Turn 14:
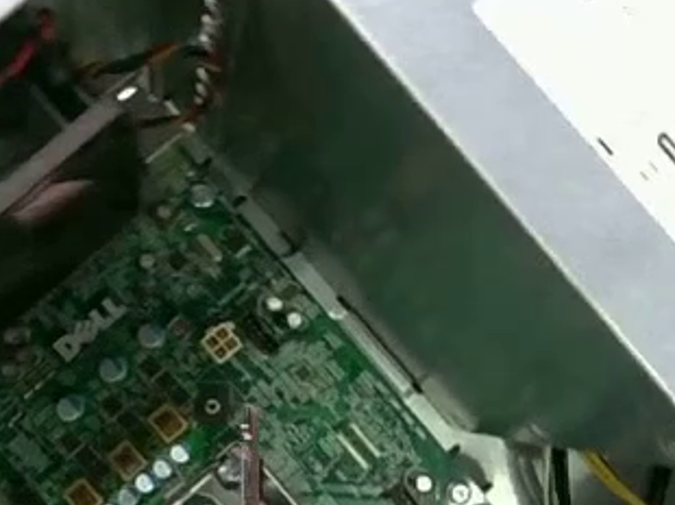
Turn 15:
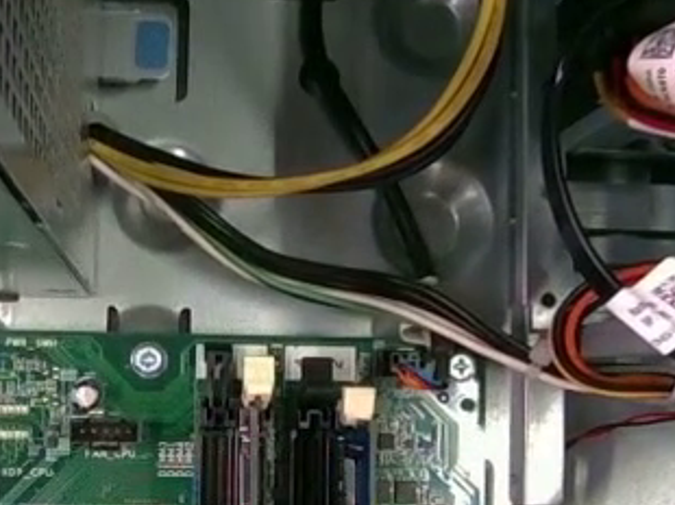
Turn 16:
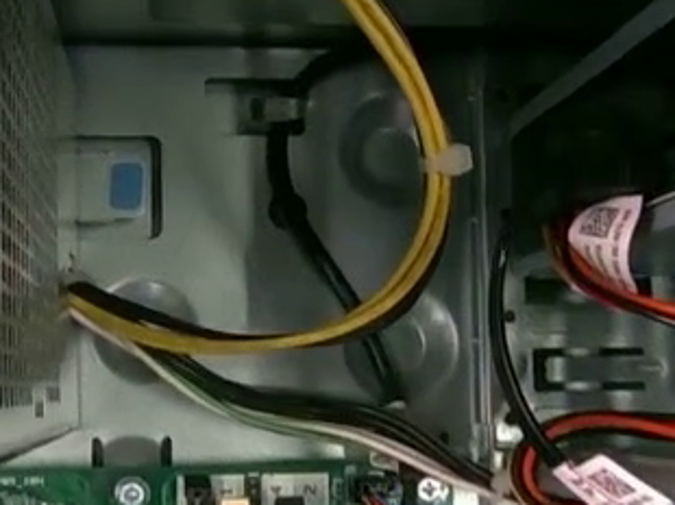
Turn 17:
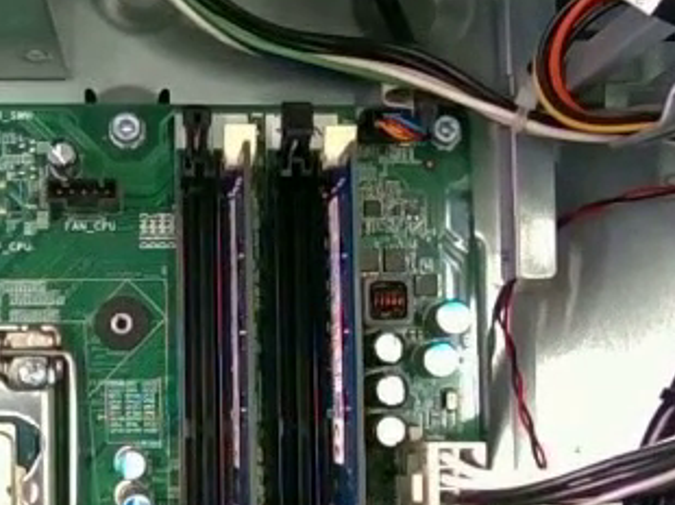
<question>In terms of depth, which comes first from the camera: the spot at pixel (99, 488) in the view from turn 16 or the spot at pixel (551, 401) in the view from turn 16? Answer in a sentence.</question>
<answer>The spot at pixel (99, 488) in the view from turn 16 is closest.</answer>
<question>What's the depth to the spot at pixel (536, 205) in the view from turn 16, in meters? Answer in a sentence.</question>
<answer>Its depth is about 0.194 m.</answer>
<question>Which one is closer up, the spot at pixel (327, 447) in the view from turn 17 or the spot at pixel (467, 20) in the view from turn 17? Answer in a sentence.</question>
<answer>The nearer one is the spot at pixel (327, 447) in the view from turn 17.</answer>
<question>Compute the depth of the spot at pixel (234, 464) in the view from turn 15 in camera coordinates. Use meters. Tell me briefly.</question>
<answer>0.185 m.</answer>
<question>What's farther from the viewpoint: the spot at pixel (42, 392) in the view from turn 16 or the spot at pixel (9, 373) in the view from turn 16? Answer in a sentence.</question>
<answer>It's the spot at pixel (42, 392) in the view from turn 16.</answer>
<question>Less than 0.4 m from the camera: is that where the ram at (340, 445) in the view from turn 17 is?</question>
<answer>yes</answer>
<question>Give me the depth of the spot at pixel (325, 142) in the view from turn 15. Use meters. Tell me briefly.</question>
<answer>Approximately 0.220 m.</answer>
